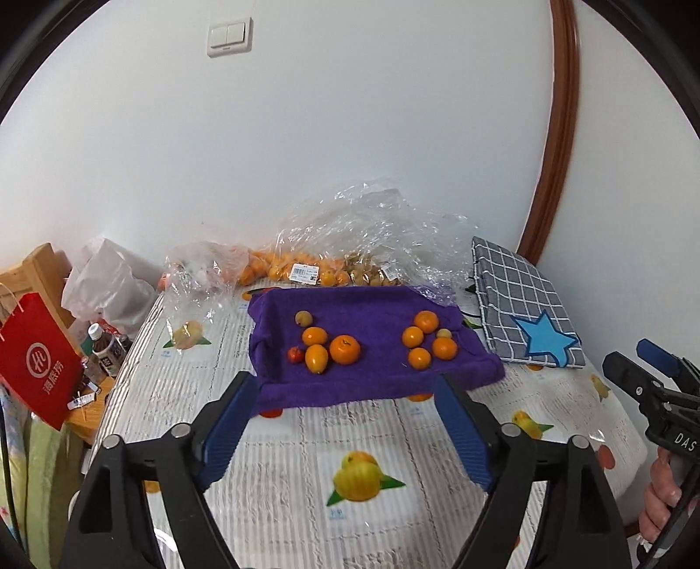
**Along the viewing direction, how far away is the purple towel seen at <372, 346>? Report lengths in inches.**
16.3 in

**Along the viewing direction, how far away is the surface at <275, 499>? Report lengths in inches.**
8.6 in

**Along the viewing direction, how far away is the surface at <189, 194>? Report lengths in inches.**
19.3 in

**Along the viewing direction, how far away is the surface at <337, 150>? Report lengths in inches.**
19.4 in

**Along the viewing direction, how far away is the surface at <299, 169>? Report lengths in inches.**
19.9 in

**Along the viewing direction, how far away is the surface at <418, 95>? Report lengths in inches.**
16.8 in

